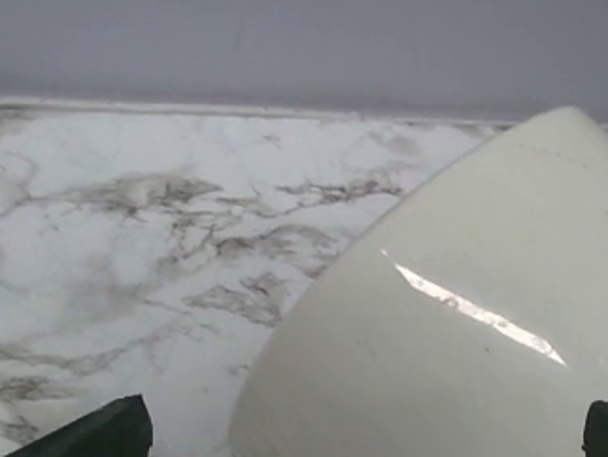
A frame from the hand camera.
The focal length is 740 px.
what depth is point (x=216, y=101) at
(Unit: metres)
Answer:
0.611 metres
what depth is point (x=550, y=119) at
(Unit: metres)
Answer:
0.293 metres
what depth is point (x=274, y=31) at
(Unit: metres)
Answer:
0.571 metres
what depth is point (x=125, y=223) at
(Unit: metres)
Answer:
0.524 metres
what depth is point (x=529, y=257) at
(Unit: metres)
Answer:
0.253 metres
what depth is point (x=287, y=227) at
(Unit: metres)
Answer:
0.552 metres
